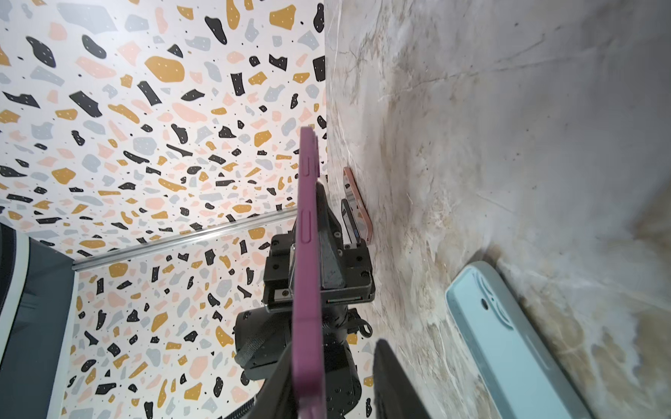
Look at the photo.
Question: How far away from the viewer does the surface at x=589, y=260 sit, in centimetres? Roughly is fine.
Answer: 11 centimetres

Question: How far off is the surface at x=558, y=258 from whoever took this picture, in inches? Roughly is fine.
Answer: 5 inches

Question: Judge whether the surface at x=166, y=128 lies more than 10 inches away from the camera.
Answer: yes

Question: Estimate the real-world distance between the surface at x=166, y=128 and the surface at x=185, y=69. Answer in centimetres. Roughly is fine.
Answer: 16 centimetres

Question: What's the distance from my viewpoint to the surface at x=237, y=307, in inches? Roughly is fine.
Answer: 35 inches

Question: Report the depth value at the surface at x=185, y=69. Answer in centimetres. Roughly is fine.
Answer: 53 centimetres

